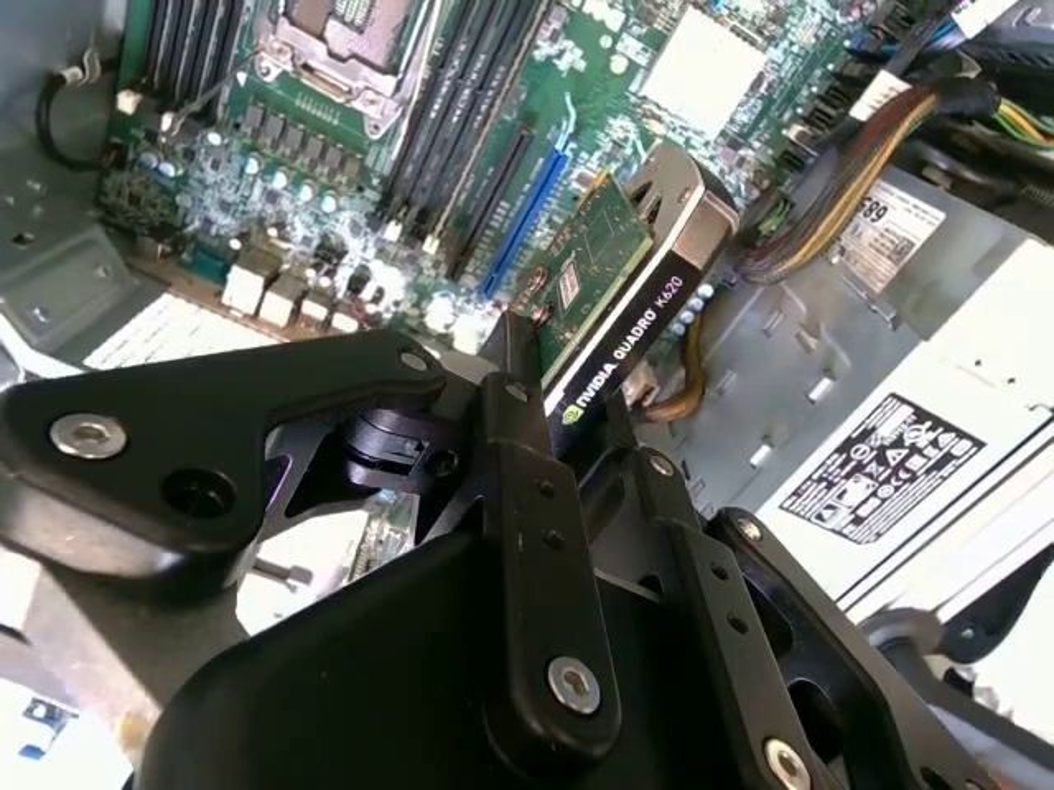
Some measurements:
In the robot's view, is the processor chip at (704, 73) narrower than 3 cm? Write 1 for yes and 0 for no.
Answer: 0
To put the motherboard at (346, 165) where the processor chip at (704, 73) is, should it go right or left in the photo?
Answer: right
